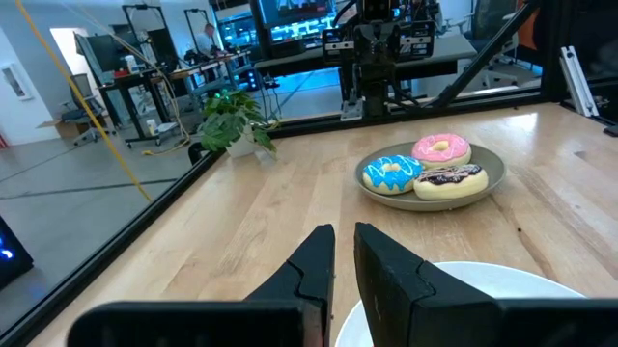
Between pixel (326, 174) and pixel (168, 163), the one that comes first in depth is pixel (326, 174).
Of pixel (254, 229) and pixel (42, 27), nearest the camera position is pixel (254, 229).
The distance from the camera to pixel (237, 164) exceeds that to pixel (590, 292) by 0.411 m.
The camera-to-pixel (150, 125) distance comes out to 3.758 m.
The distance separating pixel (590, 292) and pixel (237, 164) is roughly 0.571 m.
